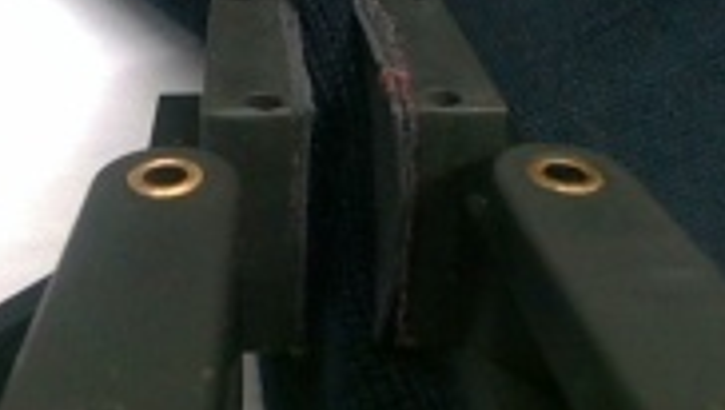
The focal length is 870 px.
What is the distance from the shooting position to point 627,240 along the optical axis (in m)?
0.073

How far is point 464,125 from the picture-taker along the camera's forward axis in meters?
0.086

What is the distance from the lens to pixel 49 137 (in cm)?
12.0

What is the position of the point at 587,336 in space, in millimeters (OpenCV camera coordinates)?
(16, 9, 64)

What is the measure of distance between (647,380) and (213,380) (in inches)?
1.11

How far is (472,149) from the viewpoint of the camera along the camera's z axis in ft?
0.286

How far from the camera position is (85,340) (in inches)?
2.33

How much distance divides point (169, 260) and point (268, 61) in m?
0.032

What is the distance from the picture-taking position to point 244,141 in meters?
0.084

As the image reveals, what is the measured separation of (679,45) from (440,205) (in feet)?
0.210

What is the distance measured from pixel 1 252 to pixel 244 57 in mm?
47

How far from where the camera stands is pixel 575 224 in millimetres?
75

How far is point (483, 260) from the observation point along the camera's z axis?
0.086 metres

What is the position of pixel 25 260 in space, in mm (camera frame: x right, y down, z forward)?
(-45, 8, 114)

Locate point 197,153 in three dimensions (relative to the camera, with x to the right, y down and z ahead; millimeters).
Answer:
(-16, -5, 80)

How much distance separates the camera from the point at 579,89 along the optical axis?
0.418 feet
